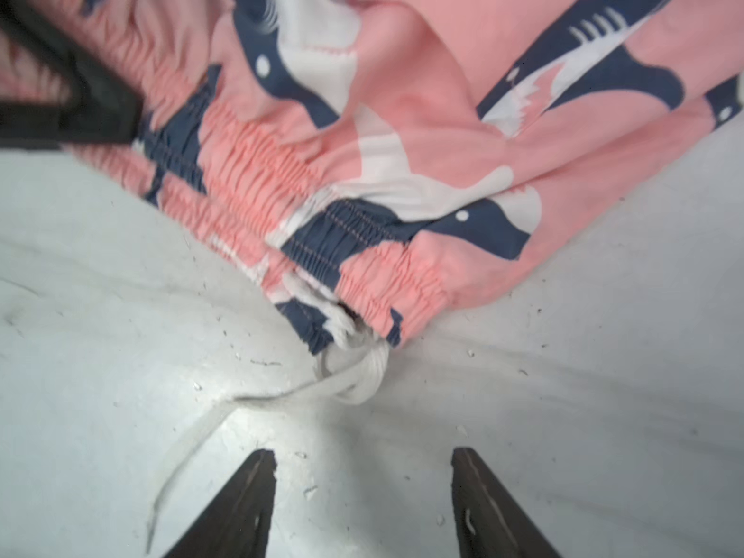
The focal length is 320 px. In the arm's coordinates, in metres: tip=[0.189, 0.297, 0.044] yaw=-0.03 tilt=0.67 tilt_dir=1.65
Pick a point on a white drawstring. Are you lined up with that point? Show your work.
White drawstring: at (353, 382)
Spot straight below the gripper: (376, 439)
Gap right in the image ≈ -0.010 m
Gap up in the image ≈ 0.020 m
Image right, in the arm's axes = (cos(yaw), sin(yaw)) = (cos(-0.03), sin(-0.03)) = (1.000, -0.030)
Image up, in the arm's axes = (-sin(yaw), cos(yaw)) = (0.030, 1.000)
Move = gap right × image right + gap up × image up = -0.010 × (1.000, -0.030) + 0.020 × (0.030, 1.000) = (-0.009, 0.020) m
Goal = tip + move = (0.189, 0.297) + (-0.009, 0.020) = (0.180, 0.317) m
Length of the move = √((-0.009)² + 0.020²) = 0.022 m
Lined up (within 0.02 m)? 0.022 ≥ 0.02, so no
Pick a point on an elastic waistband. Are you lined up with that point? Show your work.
Elastic waistband: at (265, 162)
Spot straight below the gripper: (376, 439)
Gap right in the image ≈ -0.037 m
Gap up in the image ≈ 0.091 m
Image right, in the arm's axes = (cos(yaw), sin(yaw)) = (cos(-0.03), sin(-0.03)) = (1.000, -0.030)
Image up, in the arm's axes = (-sin(yaw), cos(yaw)) = (0.030, 1.000)
Move = gap right × image right + gap up × image up = -0.037 × (1.000, -0.030) + 0.091 × (0.030, 1.000) = (-0.034, 0.092) m
Goal = tip + move = (0.189, 0.297) + (-0.034, 0.092) = (0.155, 0.389) m
Length of the move = √((-0.034)² + 0.092²) = 0.098 m
Lined up (within 0.02 m)? 0.098 ≥ 0.02, so no
